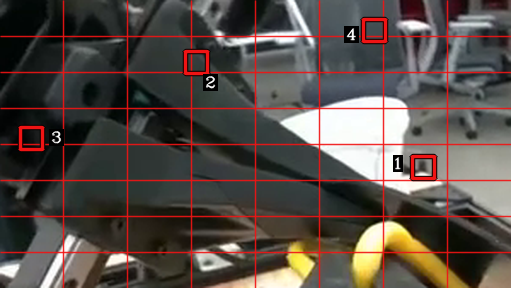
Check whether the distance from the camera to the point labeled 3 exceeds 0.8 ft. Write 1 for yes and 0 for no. 0
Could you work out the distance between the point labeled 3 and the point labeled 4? around 9.5 ft
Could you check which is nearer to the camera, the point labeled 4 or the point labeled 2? the point labeled 2
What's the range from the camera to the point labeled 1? around 9.8 ft
